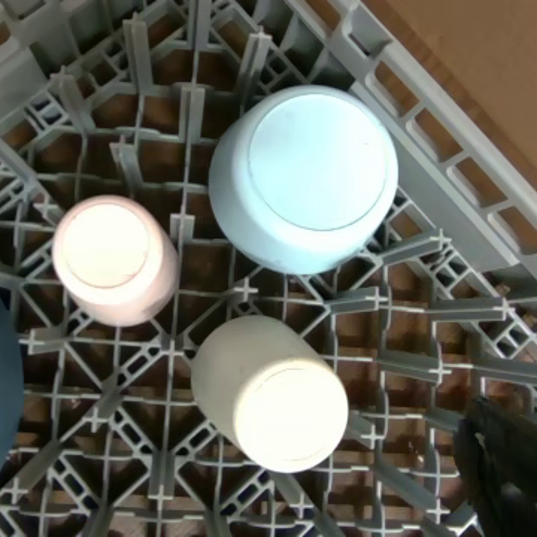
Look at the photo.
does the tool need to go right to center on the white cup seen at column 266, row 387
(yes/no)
yes
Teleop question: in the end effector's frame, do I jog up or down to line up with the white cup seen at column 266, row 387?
down
